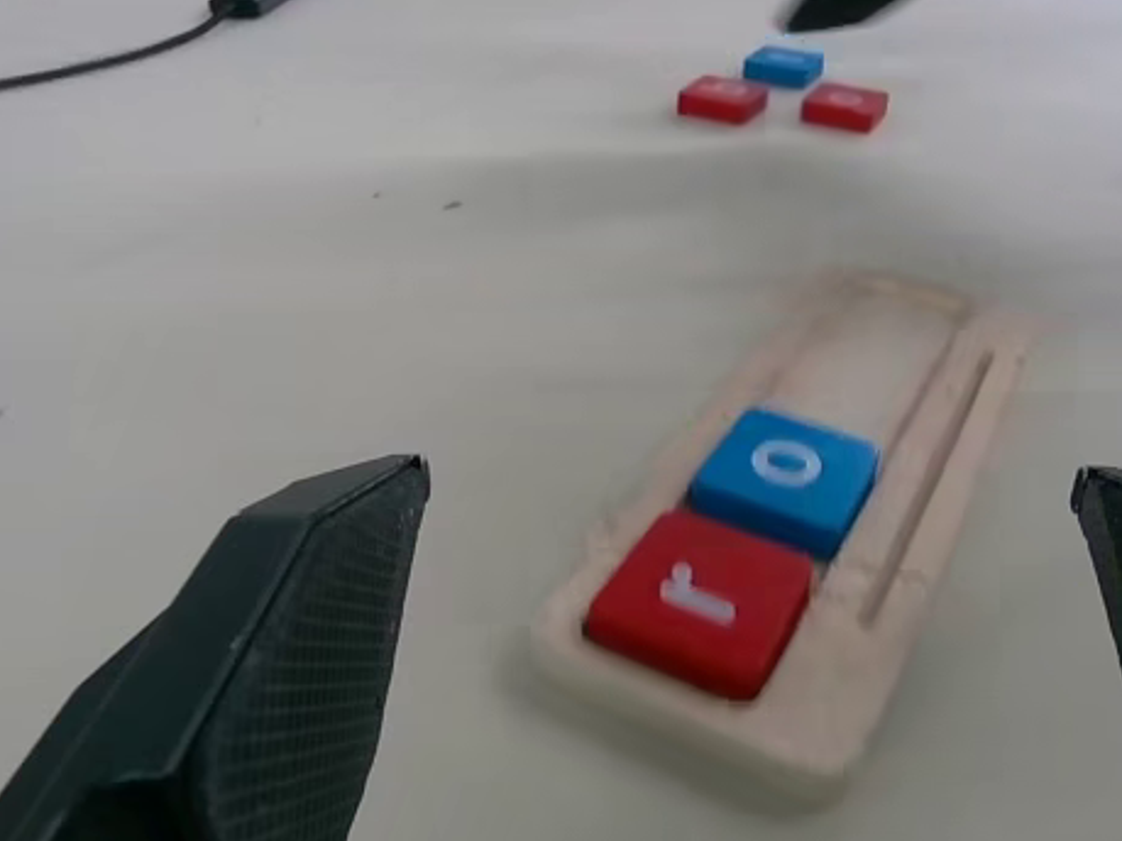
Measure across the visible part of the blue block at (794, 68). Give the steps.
Actual size ≈ 3.5 cm
Endpoints: (745, 62), (822, 72)
Size in pixels = √((822 - 745)² + (72 - 62)²) = 78 px
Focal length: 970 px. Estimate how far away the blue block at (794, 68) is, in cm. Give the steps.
Depth = focal length × actual size / size in pixels = 970 × 3.5 / 78 = 43.5 cm
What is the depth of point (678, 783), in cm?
15.6
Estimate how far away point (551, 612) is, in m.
0.176
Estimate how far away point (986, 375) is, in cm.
25.3
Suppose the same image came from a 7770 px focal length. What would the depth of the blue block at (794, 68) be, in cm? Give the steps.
Depth = focal length × actual size / size in pixels = 7770 × 3.5 / 78 = 348.7 cm
